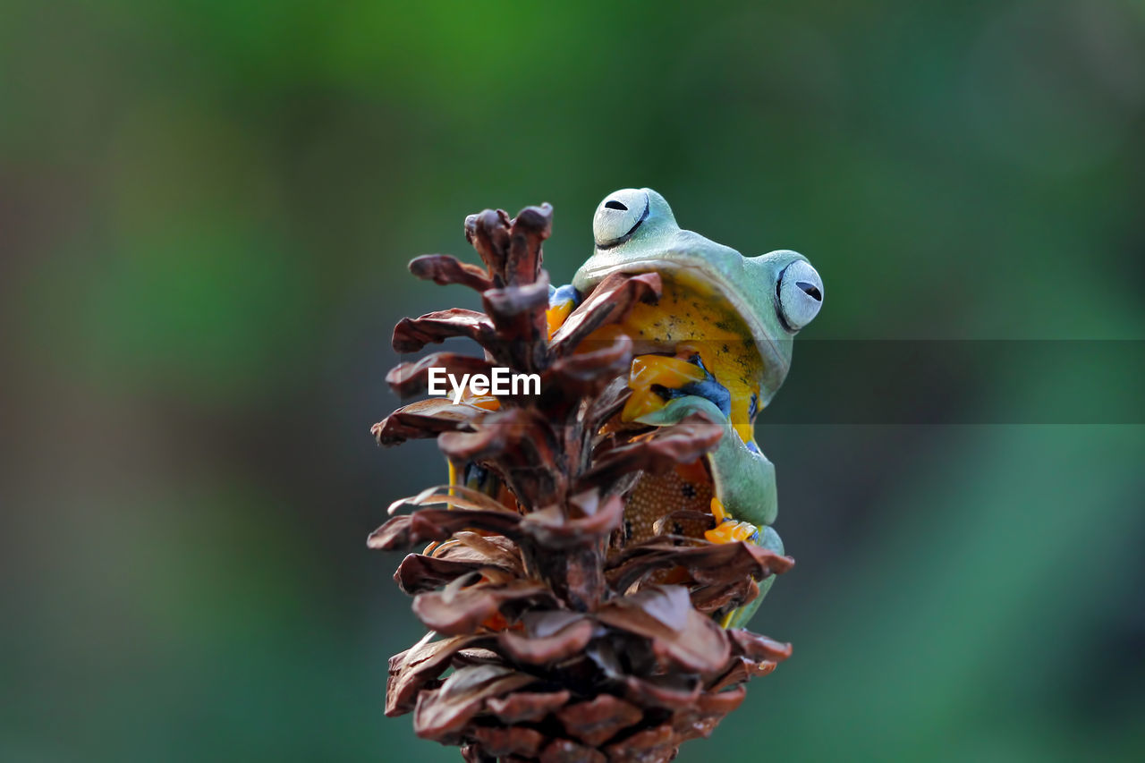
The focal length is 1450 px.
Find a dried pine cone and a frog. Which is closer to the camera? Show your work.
Dried pine cone: pixel (556, 535), depth: about 20.4 cm
Frog: pixel (699, 360), depth: about 25.1 cm
Depths: 20.4 < 25.1
Closer to the camera: dried pine cone
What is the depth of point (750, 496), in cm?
25.0
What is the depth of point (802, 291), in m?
0.258
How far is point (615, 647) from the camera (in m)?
0.213
